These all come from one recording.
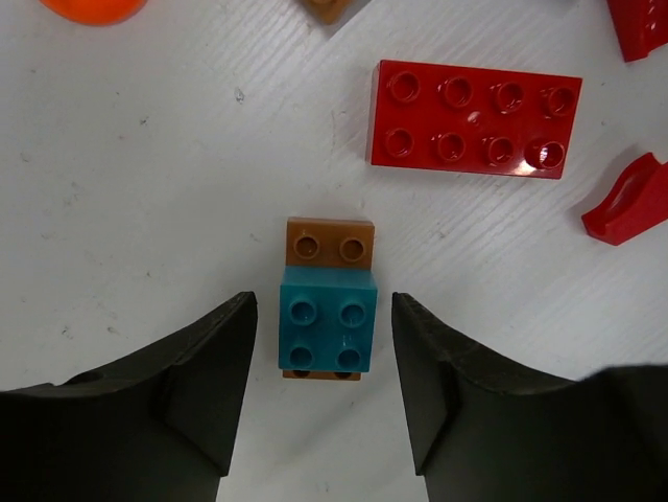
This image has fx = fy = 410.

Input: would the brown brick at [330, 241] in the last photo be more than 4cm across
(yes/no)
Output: No.
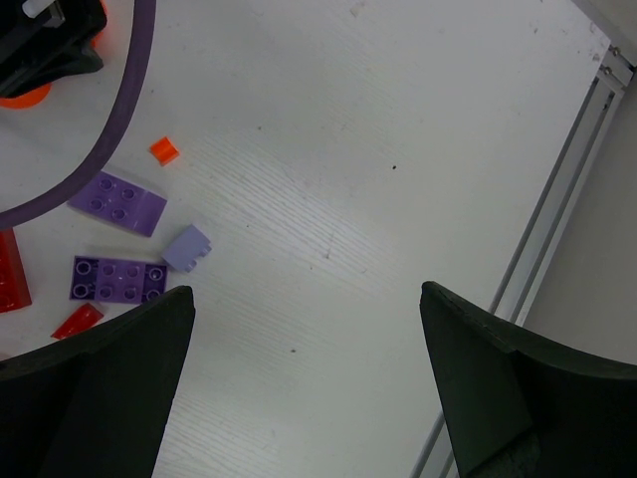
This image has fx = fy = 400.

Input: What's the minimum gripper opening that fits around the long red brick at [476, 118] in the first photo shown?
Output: 3.2cm.
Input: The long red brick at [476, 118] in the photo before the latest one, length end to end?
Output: 6.5cm.
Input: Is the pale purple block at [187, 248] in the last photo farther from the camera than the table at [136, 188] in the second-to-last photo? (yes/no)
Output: Yes.
